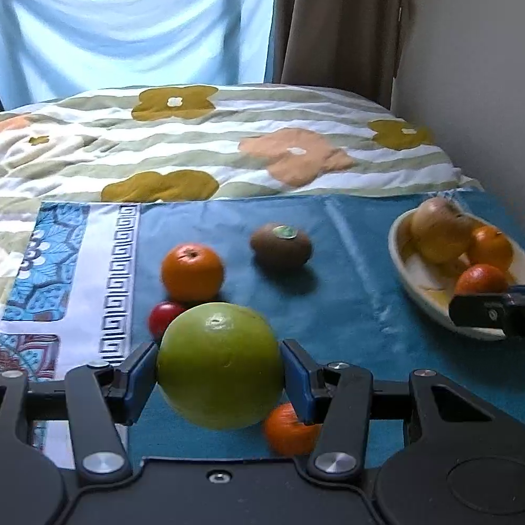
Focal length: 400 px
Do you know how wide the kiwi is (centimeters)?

6.2cm

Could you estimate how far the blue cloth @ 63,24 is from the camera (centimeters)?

131.3cm

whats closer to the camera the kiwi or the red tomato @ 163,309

The red tomato

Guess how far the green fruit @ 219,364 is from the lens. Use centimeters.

12.9cm

